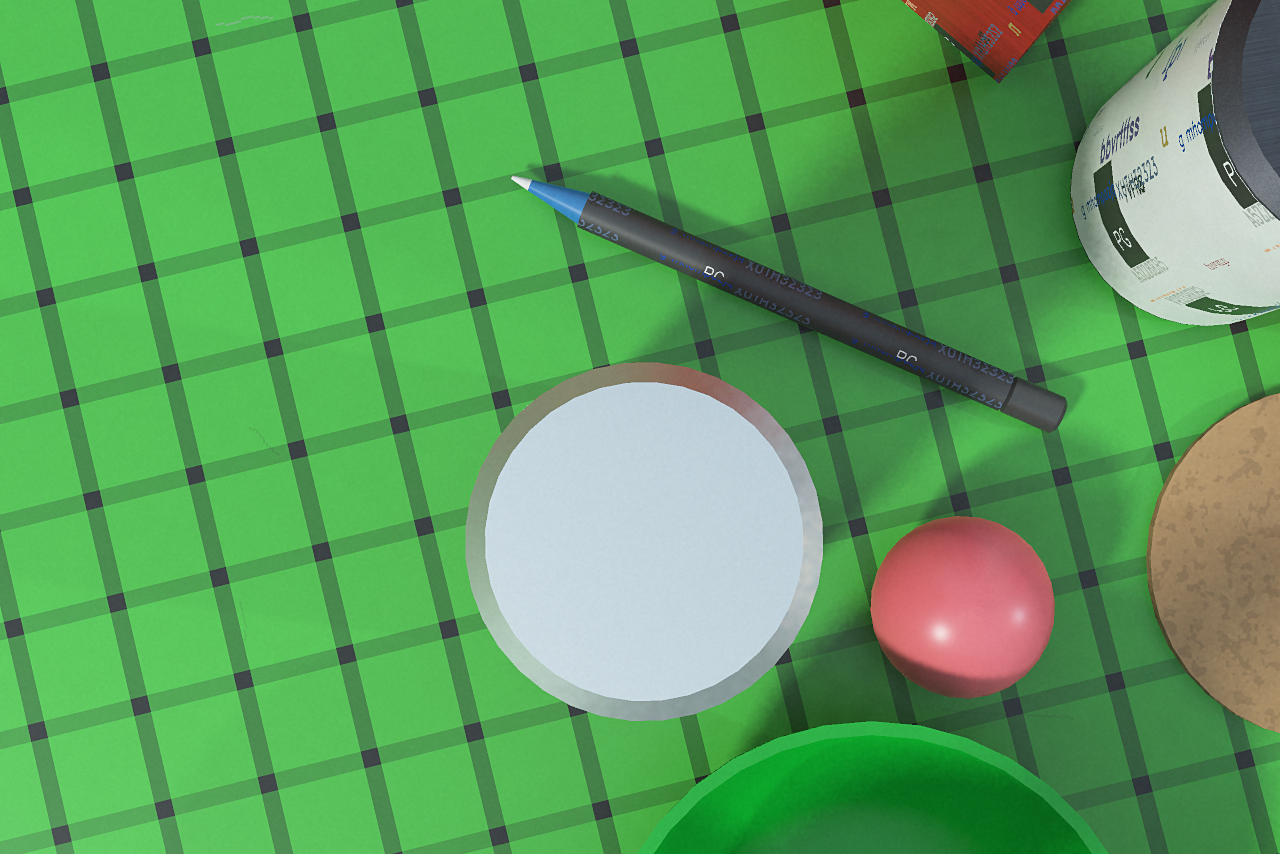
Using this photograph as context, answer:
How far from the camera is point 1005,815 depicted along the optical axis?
0.43m

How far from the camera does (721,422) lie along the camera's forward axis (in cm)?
33.4

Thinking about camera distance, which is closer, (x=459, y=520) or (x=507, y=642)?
(x=507, y=642)

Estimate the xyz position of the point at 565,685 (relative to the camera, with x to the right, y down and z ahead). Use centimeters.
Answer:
(-1.4, 4.7, 33.2)

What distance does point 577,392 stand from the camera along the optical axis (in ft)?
1.10

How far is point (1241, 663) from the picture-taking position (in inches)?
17.67

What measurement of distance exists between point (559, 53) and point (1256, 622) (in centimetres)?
22.3

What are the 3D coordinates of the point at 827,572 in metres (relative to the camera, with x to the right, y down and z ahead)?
(0.047, 0.036, 0.454)

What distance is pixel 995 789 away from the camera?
422 millimetres

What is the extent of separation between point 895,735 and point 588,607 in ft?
0.33

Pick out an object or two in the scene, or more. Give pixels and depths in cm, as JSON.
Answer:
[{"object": "pen", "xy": [805, 305], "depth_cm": 44.8}]

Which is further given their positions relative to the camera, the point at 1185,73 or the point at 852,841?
the point at 852,841

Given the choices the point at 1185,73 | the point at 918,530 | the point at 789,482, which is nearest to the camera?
the point at 789,482

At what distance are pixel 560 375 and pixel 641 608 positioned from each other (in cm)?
13.4

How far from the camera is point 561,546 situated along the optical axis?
333 millimetres

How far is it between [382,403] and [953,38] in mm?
169

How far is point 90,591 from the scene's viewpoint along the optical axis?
0.45 m

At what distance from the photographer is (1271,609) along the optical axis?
1.475 ft
